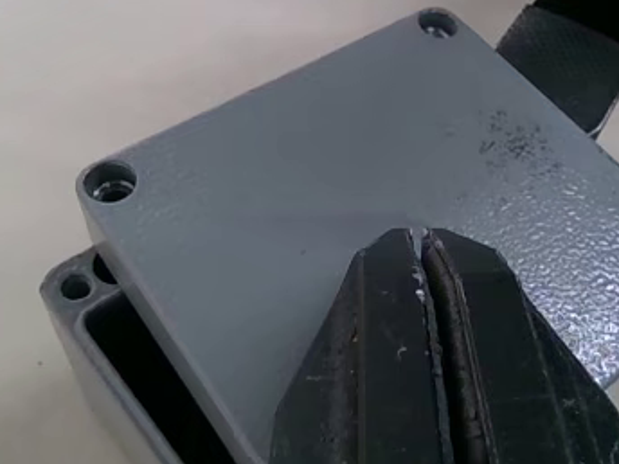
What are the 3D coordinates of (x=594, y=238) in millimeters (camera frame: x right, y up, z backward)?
(46, -1, -113)

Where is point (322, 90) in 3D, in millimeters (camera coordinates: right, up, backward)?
(2, 25, -124)

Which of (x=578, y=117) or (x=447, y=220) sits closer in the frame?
(x=447, y=220)

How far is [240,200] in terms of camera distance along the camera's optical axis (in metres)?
0.110

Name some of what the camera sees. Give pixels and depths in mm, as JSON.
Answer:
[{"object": "grey box", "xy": [132, 396], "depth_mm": 110}, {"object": "grey lid", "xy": [405, 178], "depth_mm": 116}]

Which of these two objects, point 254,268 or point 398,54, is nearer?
point 254,268

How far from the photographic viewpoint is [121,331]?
116mm

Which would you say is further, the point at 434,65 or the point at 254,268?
the point at 434,65

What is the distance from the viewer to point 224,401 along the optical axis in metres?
0.094

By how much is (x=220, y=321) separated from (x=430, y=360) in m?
0.039

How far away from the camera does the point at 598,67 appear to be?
167 mm

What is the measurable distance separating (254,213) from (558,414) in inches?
2.32

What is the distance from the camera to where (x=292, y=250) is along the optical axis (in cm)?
10.6

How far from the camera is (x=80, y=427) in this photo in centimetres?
14.3

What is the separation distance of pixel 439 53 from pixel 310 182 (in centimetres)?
4.0

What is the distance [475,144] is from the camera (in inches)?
4.77

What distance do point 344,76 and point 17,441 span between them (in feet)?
0.305

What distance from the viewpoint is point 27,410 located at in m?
0.143
